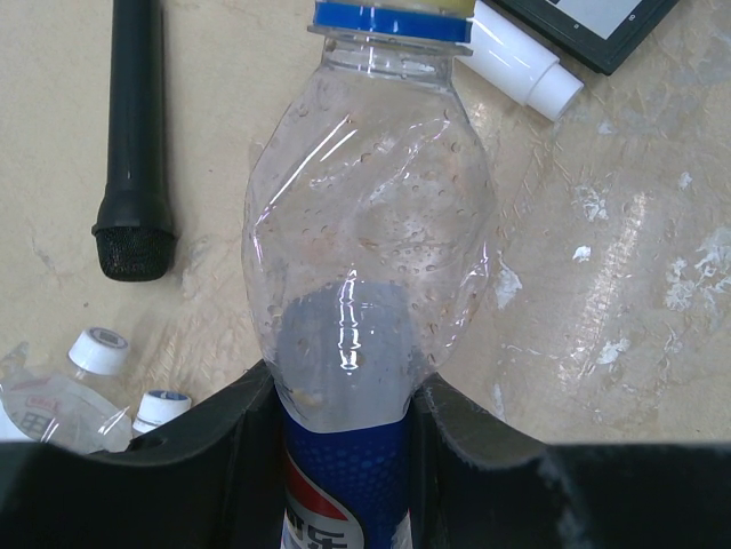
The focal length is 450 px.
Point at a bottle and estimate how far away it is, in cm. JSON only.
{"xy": [369, 193], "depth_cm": 8.3}
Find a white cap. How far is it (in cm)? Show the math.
Pixel: (99, 351)
Opposite edges: (77, 340), (124, 363)
Apparent size = √((124 − 77)² + (363 − 340)²) = 52 px
Physical size ≈ 3.0 cm
Depth = focal length × physical size ÷ apparent size = 450 × 3.0 ÷ 52 = 26.0 cm
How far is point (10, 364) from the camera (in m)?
0.339
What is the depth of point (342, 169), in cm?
8.2
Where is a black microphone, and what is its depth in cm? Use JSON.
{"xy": [133, 229], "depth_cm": 27.8}
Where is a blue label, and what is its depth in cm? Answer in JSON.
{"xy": [346, 477], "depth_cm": 9.7}
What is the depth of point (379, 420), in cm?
9.4
